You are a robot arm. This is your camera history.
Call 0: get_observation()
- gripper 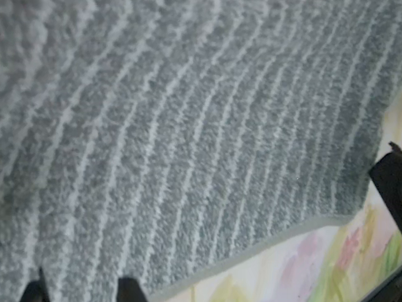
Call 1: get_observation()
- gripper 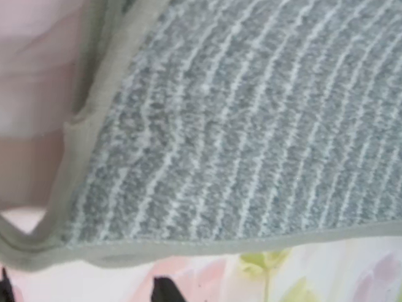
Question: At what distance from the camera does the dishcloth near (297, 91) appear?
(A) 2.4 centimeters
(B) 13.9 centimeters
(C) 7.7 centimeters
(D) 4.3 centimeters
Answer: (B)

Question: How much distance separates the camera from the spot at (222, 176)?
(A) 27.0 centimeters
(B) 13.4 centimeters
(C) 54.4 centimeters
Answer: (B)

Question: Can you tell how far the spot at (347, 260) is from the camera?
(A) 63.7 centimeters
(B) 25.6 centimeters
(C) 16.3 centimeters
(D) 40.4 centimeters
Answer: (B)

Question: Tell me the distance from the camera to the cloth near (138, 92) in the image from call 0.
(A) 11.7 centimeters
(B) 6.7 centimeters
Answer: (A)

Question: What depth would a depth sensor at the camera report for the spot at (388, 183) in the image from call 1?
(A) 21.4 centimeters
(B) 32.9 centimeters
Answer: (A)

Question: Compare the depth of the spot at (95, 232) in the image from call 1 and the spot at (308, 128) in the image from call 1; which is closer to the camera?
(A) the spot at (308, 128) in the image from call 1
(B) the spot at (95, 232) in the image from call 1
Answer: (B)

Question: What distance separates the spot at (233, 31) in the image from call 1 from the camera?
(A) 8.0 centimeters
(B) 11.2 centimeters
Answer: (B)

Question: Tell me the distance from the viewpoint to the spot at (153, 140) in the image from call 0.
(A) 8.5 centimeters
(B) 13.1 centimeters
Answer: (B)

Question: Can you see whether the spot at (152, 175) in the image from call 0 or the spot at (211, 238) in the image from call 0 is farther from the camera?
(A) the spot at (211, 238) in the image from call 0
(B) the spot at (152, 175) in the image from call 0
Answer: (A)

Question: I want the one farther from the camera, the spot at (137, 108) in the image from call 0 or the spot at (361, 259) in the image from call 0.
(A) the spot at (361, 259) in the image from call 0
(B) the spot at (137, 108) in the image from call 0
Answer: (A)

